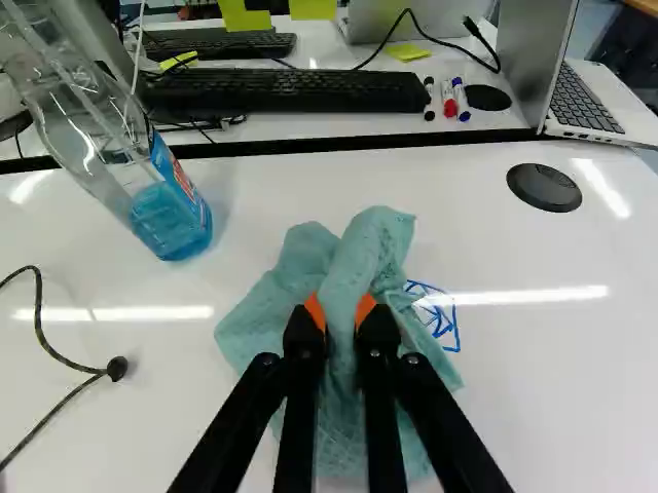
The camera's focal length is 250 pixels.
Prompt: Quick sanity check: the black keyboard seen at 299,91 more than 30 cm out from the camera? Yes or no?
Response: yes

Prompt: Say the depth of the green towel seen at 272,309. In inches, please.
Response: 7.5 in

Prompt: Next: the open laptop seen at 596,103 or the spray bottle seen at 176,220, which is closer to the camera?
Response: the spray bottle

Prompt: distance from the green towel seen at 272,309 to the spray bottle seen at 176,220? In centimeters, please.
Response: 12.2 cm

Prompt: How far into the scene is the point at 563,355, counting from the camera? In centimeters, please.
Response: 20.1 cm

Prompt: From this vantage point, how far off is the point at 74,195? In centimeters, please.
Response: 30.3 cm

